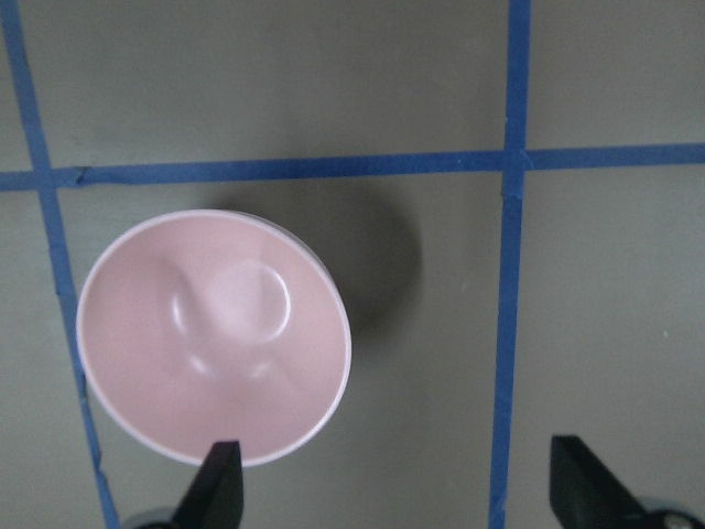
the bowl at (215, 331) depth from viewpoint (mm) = 271
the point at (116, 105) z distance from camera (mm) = 245
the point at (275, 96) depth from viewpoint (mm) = 241
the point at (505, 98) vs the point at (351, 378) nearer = point at (505, 98)
